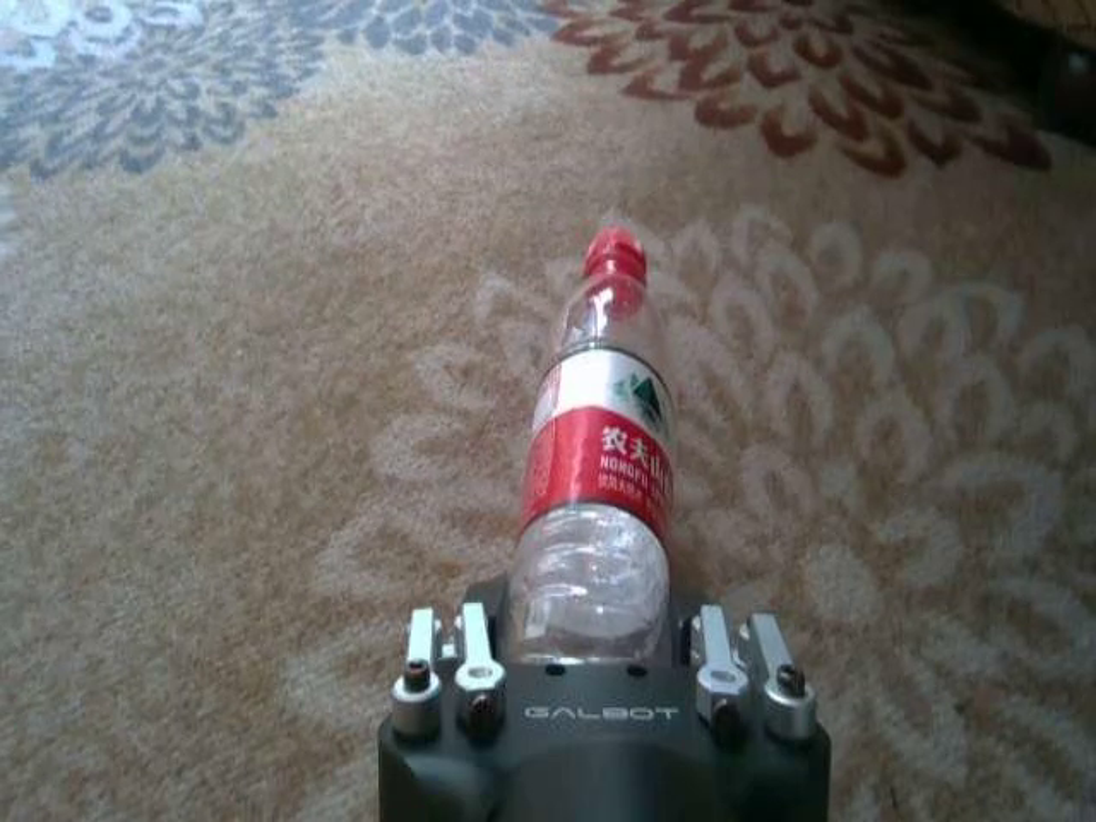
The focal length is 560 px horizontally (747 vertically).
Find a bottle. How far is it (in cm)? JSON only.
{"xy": [588, 574], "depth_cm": 17.0}
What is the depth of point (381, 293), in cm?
33.4
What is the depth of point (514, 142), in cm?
42.9
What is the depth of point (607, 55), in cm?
51.6
